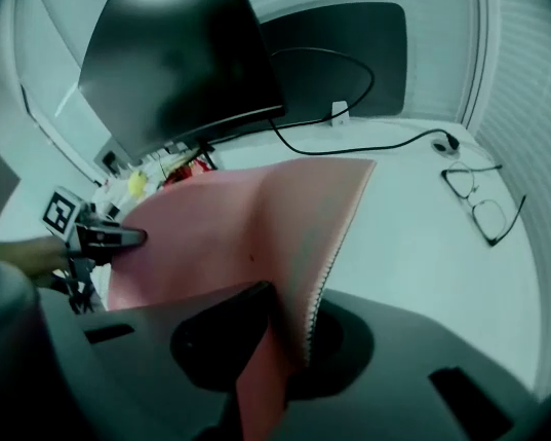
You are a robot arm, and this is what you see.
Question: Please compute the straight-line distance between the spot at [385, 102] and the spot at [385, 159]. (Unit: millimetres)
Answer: Just about 159 mm.

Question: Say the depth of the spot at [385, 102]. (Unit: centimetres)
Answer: 24.6 cm from the camera.

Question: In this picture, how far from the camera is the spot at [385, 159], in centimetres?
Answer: Roughly 23.3 cm.

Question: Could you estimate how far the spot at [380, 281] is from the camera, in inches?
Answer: Roughly 6.1 in from the viewpoint.

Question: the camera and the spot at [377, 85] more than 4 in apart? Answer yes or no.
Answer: yes

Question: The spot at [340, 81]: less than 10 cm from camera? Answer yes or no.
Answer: no

